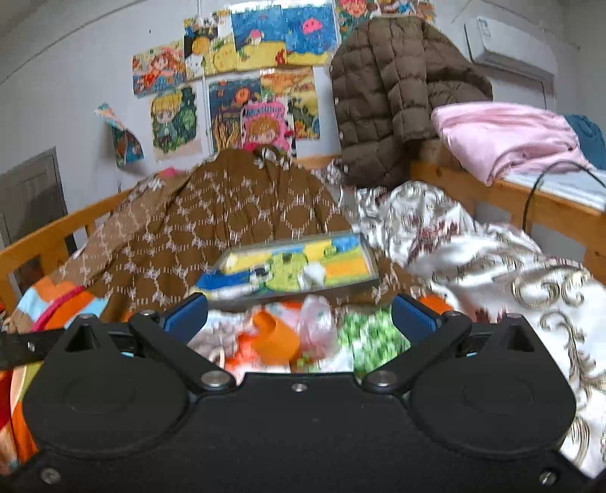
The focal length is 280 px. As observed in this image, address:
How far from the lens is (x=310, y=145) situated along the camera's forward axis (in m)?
1.28

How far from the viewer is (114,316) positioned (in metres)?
0.42

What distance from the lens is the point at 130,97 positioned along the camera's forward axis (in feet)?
3.46

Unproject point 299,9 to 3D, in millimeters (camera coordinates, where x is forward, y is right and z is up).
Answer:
(1065, -45, 1209)

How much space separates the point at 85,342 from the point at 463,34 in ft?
6.83

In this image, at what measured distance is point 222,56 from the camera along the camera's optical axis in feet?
3.57

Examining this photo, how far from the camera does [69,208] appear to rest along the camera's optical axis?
1.13m

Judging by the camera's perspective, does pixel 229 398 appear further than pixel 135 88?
No

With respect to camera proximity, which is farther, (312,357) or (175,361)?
(312,357)

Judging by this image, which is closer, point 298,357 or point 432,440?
point 432,440

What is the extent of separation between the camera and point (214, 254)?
691 millimetres

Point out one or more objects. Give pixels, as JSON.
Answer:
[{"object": "pink folded blanket", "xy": [504, 137]}, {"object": "silvery floral cover", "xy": [474, 243]}, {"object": "brown puffer jacket", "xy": [398, 95]}]

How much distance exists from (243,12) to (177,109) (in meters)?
0.61

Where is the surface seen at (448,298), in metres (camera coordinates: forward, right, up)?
(0.386, 0.212, -0.077)

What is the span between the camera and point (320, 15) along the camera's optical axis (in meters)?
1.09

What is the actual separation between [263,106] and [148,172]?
63.7cm

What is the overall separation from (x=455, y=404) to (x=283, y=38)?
1.50m

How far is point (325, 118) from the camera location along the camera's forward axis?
49.41 inches
